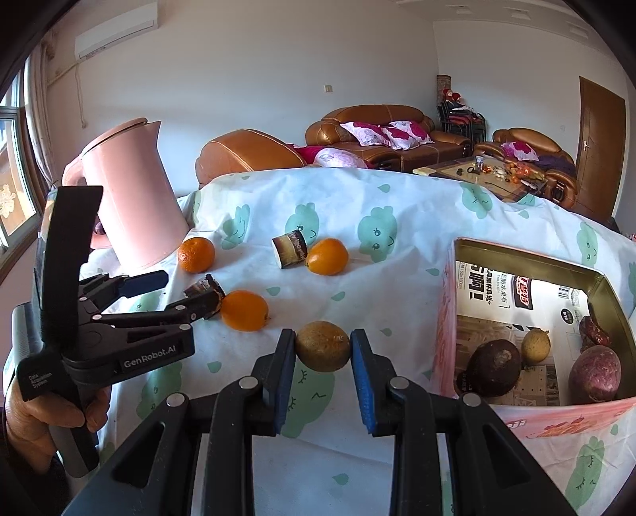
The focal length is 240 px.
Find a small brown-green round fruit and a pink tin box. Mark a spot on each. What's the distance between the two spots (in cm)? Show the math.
Small brown-green round fruit: at (321, 345), depth ≈ 10.8 cm
Pink tin box: at (528, 258), depth ≈ 16.5 cm
Offset in the image plane ≈ 19.8 cm
Depth offset = 16.5 − 10.8 = 5.7 cm
Straight-line distance = √(offset in the image plane² + depth offset²) = √(19.8² + 5.7²) = 20.6 cm
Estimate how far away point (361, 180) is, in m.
0.273
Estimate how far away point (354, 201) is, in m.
0.270
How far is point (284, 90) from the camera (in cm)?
194.9
